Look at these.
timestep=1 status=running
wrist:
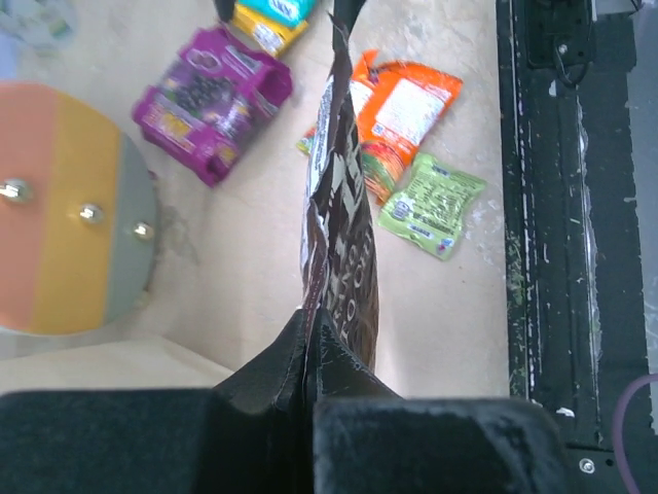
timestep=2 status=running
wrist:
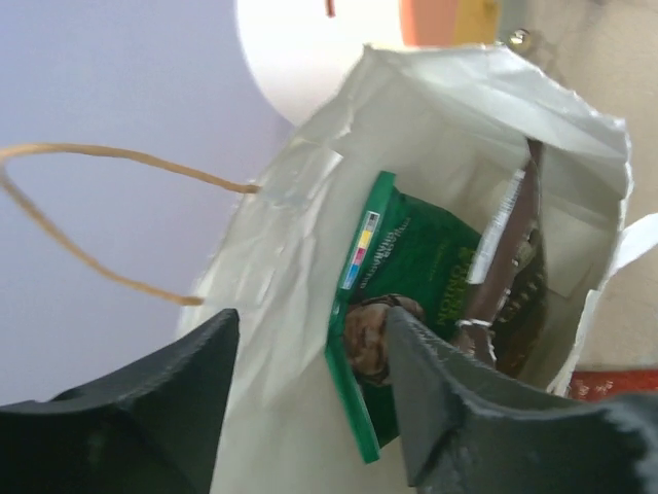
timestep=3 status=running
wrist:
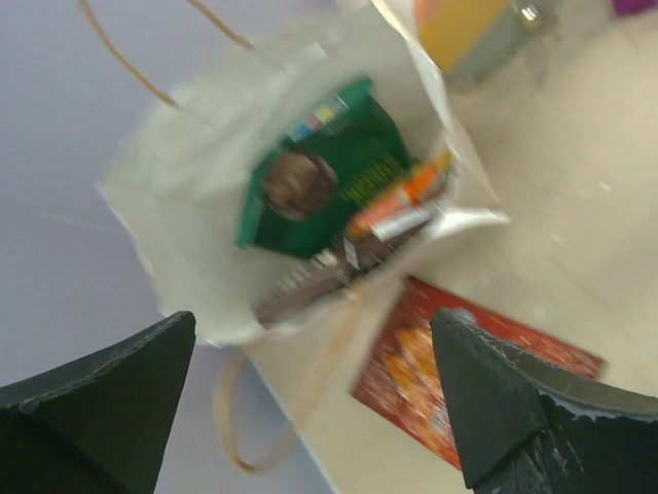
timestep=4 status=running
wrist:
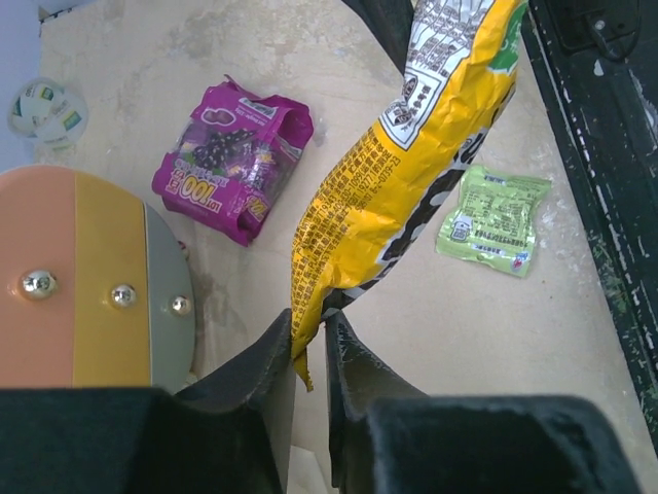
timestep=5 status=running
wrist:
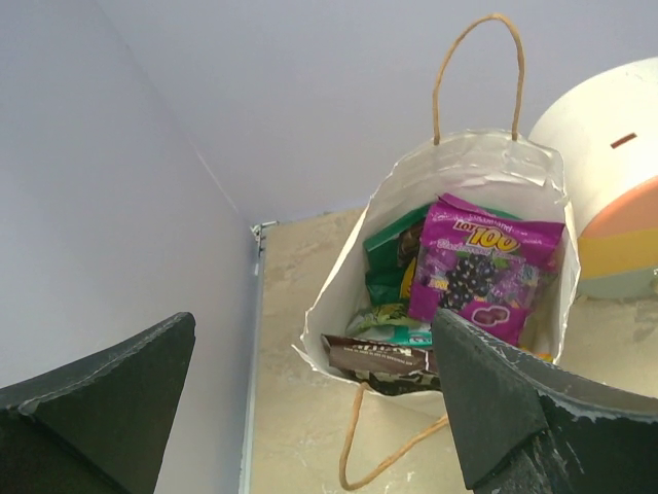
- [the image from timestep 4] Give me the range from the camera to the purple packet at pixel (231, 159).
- Approx. 42.9 centimetres
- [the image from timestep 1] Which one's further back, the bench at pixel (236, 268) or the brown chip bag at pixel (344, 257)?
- The bench
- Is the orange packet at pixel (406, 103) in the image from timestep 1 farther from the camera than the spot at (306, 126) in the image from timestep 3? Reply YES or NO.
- YES
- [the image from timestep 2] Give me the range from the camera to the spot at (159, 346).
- Approx. 48.9 centimetres
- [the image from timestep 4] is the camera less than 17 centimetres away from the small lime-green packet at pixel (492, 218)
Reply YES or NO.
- NO
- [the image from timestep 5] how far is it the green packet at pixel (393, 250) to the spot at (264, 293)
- Approx. 31.3 centimetres
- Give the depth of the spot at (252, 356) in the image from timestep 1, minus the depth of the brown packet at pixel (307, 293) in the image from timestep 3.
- 18.1 centimetres
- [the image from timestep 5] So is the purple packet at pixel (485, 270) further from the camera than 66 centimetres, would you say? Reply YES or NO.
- NO
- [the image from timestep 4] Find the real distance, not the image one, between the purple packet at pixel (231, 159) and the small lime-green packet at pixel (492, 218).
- Approx. 27.8 centimetres
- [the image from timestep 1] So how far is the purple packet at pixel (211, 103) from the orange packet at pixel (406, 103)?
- Approx. 22.7 centimetres
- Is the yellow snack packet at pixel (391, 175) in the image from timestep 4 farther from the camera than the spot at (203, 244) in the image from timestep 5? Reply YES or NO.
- NO
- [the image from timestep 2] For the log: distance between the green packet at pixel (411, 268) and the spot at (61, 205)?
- Approx. 33.8 centimetres
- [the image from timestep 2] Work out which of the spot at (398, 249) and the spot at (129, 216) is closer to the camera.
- The spot at (398, 249)
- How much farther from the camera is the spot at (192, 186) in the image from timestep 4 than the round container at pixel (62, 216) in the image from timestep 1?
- 8.4 centimetres
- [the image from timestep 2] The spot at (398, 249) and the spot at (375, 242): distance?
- Approx. 2.9 centimetres
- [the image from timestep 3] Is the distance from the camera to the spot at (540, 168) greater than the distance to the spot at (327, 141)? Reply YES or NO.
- YES
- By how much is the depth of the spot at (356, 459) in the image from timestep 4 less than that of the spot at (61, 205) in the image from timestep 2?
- 33.1 centimetres
